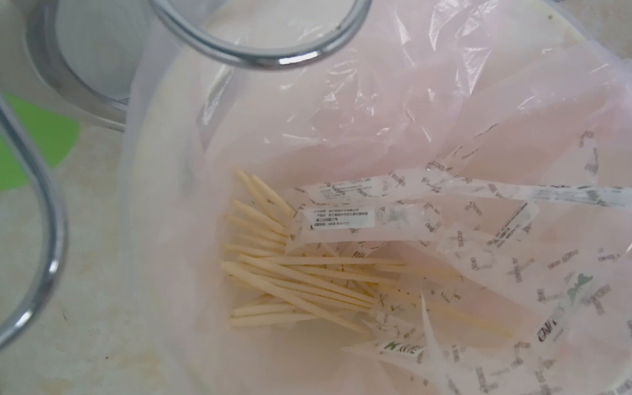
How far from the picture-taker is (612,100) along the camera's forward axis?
13.9 cm

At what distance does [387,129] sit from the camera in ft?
0.640

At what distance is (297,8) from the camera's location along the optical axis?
0.154 m

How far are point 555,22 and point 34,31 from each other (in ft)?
0.662

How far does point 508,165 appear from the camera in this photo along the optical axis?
6.86 inches

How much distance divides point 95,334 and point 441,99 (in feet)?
1.119

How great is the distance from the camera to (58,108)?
188mm

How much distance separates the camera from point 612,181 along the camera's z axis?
13.6cm

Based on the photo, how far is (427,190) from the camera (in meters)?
0.183

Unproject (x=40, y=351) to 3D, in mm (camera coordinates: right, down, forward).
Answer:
(-229, 124, 347)

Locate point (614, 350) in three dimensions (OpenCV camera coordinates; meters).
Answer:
(0.107, 0.051, 0.114)

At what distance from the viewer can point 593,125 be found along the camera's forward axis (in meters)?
0.145

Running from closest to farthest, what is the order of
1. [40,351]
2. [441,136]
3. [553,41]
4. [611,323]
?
[611,323], [553,41], [441,136], [40,351]

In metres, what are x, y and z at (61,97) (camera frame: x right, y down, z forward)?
(-0.107, -0.039, 0.184)

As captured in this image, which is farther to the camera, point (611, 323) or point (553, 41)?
point (553, 41)

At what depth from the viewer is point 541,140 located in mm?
162

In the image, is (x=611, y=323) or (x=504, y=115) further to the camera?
(x=504, y=115)

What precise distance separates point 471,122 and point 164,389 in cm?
31.9

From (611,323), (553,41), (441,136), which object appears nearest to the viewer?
(611,323)

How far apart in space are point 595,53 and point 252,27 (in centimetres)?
13.9

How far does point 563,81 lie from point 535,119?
1.8 centimetres
